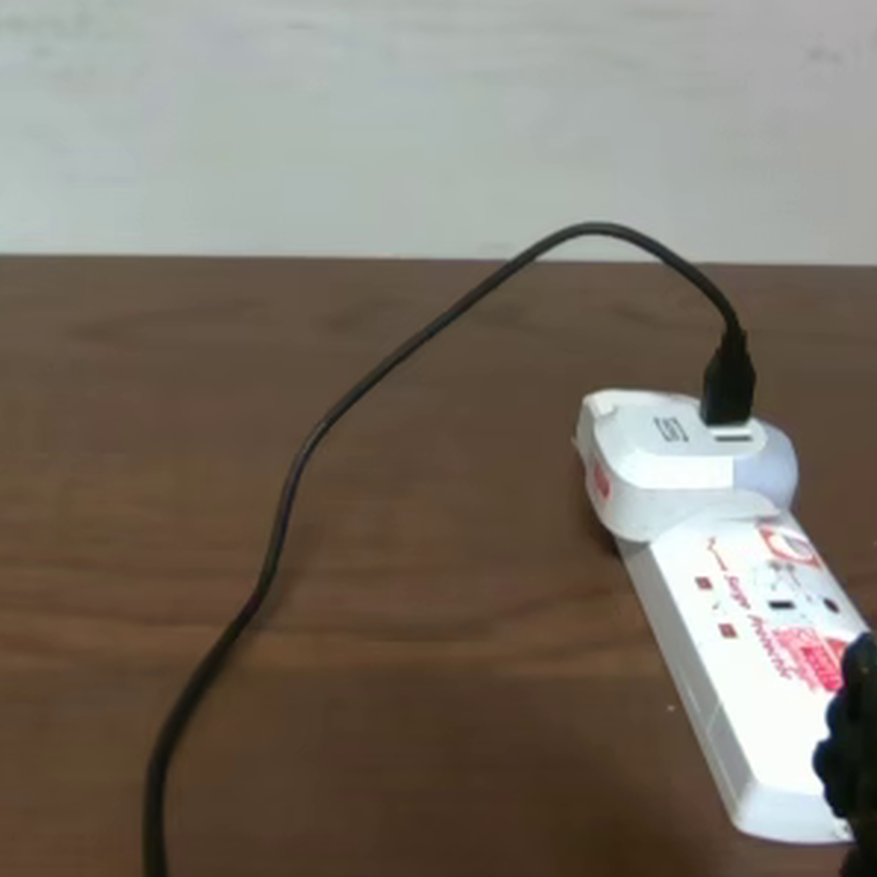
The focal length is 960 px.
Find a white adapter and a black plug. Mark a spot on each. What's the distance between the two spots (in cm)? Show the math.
White adapter: pixel (757, 625), depth ≈ 30.7 cm
Black plug: pixel (731, 369), depth ≈ 34.0 cm
Gap in the image plane ≈ 8.4 cm
Depth gap = 34.0 - 30.7 = 3.3 cm
Distance = sqrt(gap in the image plane^2 + depth gap^2) = sqrt(8.4^2 + 3.3^2) = 9.0 cm
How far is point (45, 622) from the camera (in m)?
0.34
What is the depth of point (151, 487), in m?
0.41
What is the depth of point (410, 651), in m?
0.33
